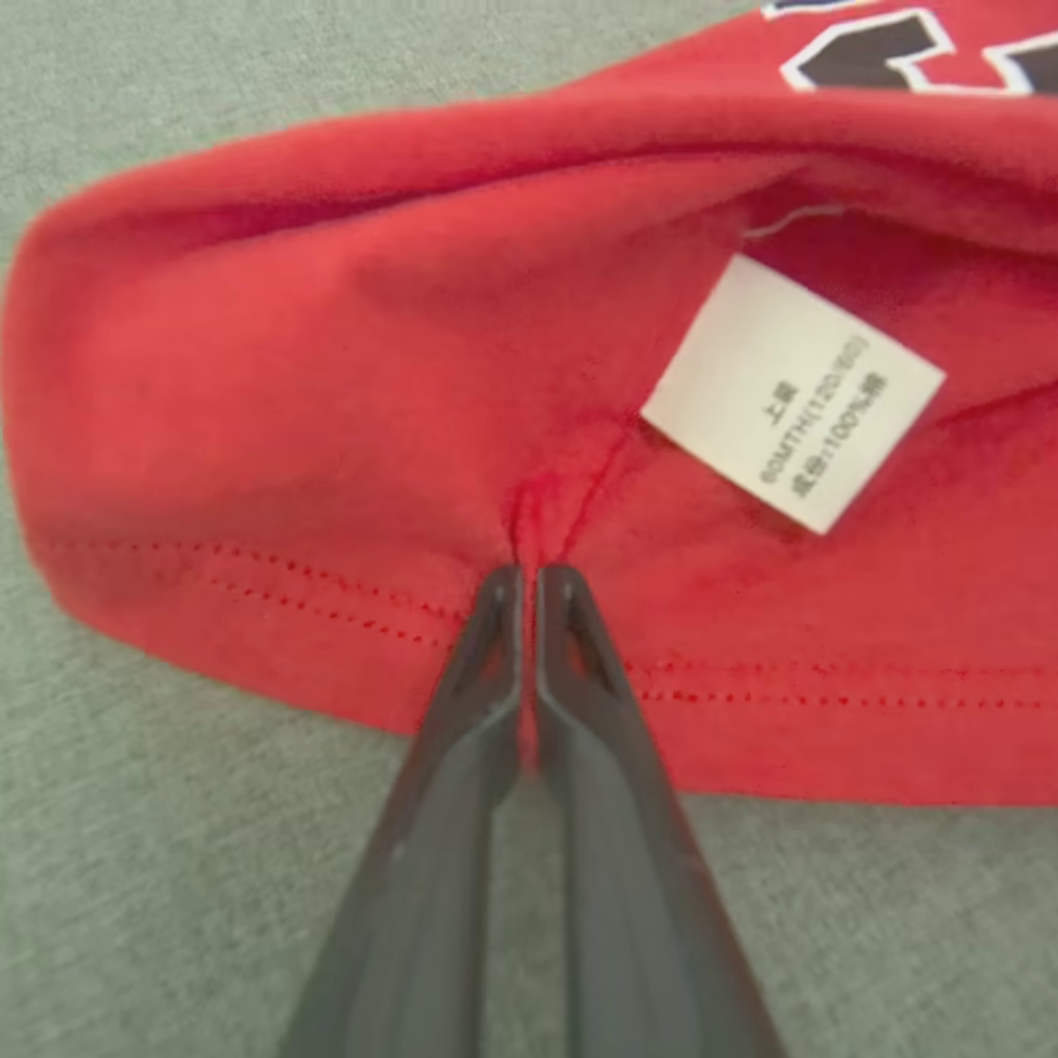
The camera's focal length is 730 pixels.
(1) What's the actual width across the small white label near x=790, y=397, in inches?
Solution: 1 inch
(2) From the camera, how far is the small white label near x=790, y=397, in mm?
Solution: 91 millimetres
